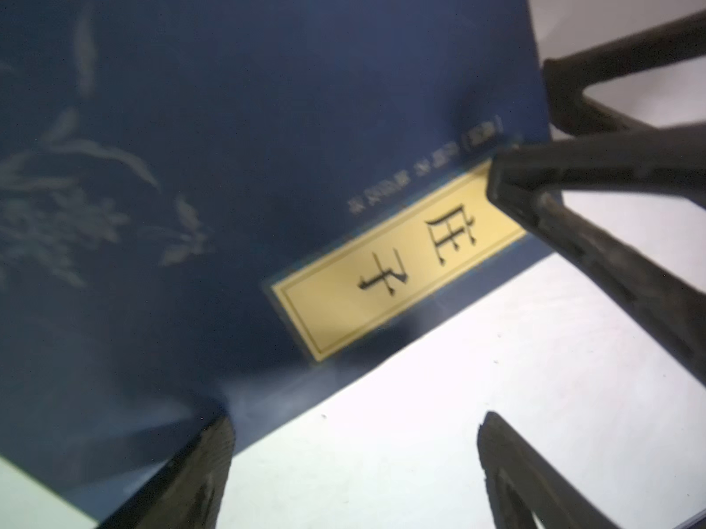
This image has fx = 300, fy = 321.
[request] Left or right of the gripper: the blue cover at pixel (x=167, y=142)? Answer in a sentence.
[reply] For alignment with the blue cover, the direction of travel is left.
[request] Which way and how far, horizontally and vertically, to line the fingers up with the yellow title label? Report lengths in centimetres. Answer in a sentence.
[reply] The gripper is lined up with the yellow title label once it moves 0.7 centimetres to the right and 4.1 centimetres up.
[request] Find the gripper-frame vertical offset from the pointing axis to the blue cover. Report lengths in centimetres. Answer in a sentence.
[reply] Viewed through the wrist-mounted camera, the blue cover is displaced vertically from the gripper's boresight by 8.0 centimetres up.
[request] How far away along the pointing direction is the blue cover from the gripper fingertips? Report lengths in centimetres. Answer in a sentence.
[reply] The remaining forward travel before the fingers are even with the blue cover is 1.3 centimetres.
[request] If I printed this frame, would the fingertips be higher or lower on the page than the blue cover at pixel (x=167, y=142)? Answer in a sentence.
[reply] The fingertips are lower in the frame.
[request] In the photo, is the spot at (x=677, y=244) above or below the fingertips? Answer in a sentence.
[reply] In the photo, the spot at (x=677, y=244) is above the fingertips.
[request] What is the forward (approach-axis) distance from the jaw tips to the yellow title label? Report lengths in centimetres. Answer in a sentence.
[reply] Measured along the approach axis, the fingertips are short of the yellow title label by 2.1 centimetres.
